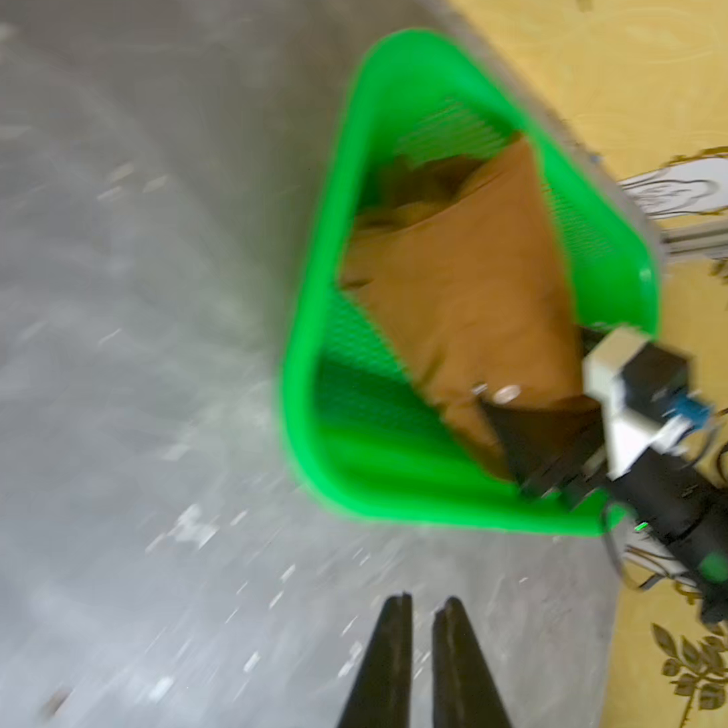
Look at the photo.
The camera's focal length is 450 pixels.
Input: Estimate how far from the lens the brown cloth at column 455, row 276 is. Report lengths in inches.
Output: 11.1 inches.
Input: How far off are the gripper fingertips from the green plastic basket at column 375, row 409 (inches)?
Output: 10.5 inches.
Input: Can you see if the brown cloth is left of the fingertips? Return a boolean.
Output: False
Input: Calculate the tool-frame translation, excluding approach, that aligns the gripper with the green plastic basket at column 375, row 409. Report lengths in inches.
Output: Left: 1.3 inches, down: 3.9 inches.
